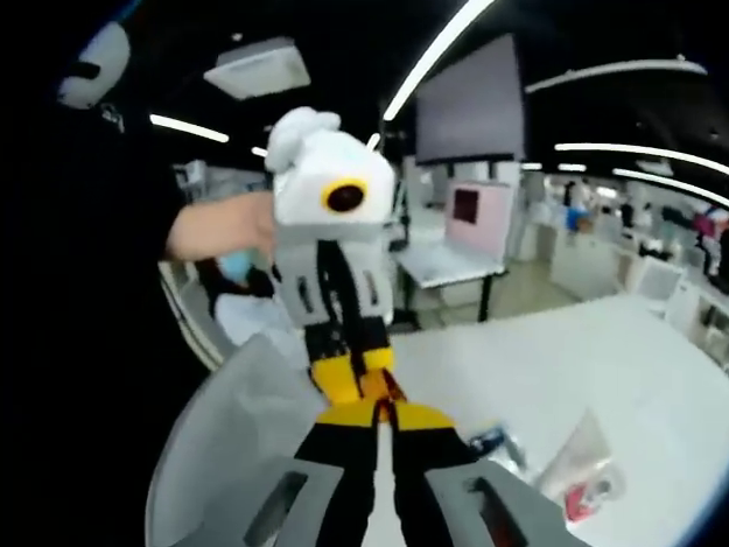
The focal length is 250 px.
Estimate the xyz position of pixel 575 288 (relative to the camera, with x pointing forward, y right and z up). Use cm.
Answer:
(198.5, 229.9, -13.1)

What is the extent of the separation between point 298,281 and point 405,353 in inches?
17.10

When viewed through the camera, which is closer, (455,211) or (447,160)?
(447,160)

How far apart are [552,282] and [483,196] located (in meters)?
2.602

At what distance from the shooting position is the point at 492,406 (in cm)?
34.8

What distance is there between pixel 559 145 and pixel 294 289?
17.755 ft

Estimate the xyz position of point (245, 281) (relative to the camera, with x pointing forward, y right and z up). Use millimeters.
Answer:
(750, -392, -23)

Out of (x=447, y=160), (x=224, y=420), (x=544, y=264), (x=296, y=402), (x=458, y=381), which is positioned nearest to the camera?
(x=224, y=420)

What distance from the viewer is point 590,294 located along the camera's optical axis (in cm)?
177.0

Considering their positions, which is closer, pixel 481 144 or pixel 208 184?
pixel 481 144

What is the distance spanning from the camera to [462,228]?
783mm

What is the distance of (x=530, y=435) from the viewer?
10.50 inches

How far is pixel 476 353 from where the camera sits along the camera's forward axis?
0.496m

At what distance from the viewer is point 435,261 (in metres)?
0.709

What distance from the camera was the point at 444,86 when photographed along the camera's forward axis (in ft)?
2.018

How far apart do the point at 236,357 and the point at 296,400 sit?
0.124 meters

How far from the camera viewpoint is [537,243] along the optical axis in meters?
2.878

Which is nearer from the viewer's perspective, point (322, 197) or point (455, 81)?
point (322, 197)

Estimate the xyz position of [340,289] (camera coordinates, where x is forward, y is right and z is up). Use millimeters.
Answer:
(168, -17, -11)

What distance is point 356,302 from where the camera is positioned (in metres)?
0.159

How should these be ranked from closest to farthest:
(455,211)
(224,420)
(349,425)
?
(349,425)
(224,420)
(455,211)

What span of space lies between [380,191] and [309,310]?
0.270 ft

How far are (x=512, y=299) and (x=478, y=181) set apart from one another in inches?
76.93
